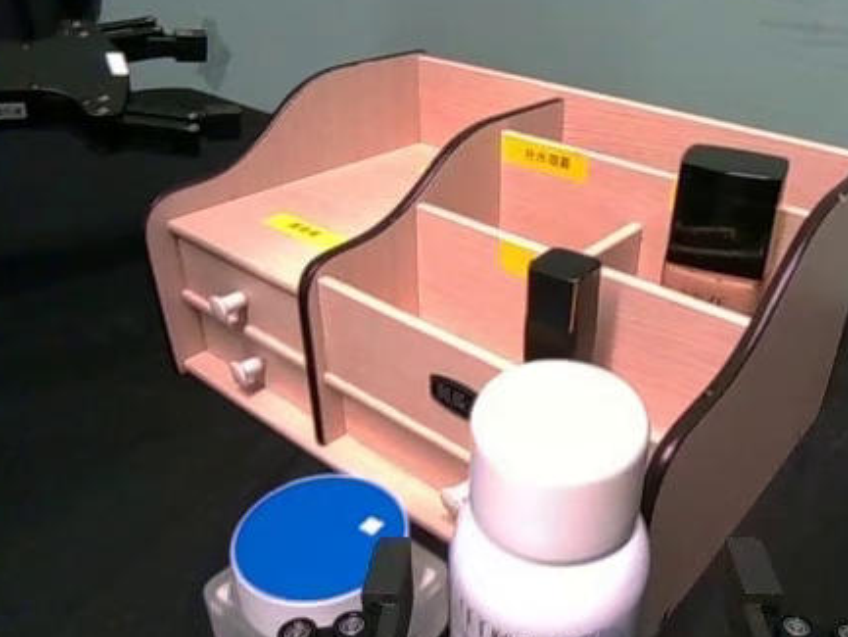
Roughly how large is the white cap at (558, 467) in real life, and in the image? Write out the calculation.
Real span: about 4.1 cm
Endpoints: (557, 561), (561, 362)
Apparent span = sqrt((561 - 557)^2 + (561 - 362)^2) = 199 px
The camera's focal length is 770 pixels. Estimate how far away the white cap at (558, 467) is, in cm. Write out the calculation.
Depth = focal length * real span / apparent span = 770 * 4.1 / 199 = 15.9 cm
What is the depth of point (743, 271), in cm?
28.6
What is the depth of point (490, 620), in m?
0.156
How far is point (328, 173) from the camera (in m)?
0.430
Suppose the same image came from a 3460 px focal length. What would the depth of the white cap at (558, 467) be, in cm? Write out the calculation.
Depth = focal length * real span / apparent span = 3460 * 4.1 / 199 = 71.3 cm
